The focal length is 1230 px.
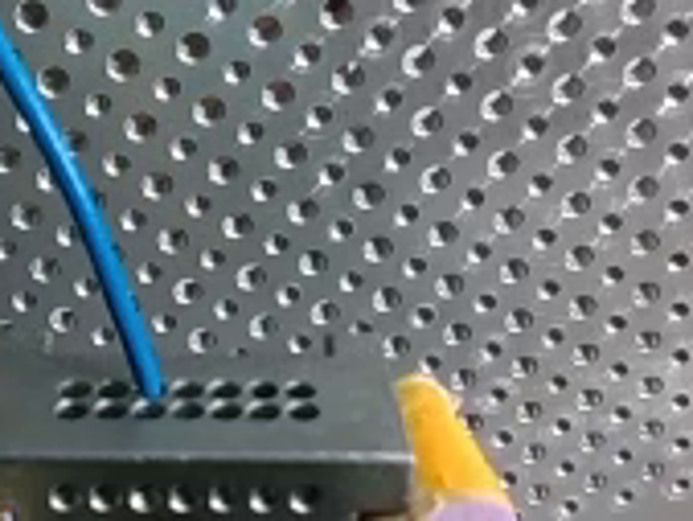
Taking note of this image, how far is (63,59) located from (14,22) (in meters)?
0.017

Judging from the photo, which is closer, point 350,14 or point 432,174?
point 350,14

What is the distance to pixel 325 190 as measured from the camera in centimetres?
36.8

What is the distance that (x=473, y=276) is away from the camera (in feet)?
1.297

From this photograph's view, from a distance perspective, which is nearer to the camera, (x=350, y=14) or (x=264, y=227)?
(x=350, y=14)

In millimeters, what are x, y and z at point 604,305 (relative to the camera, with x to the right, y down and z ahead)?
(81, 14, 411)

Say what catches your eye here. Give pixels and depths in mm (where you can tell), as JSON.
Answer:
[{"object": "connector", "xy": [190, 449]}, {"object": "table", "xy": [629, 112], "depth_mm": 371}]

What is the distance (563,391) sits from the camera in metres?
0.429

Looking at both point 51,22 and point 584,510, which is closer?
point 51,22

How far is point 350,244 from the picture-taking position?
1.248 ft

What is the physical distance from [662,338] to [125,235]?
0.592 feet

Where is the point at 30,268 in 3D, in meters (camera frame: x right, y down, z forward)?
(-0.095, 0.003, 0.366)

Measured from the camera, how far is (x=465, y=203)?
0.380 m

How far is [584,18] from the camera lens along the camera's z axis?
13.80 inches

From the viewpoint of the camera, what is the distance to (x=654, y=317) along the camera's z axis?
417 mm

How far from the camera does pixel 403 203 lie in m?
0.376

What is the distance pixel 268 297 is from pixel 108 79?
9.0cm
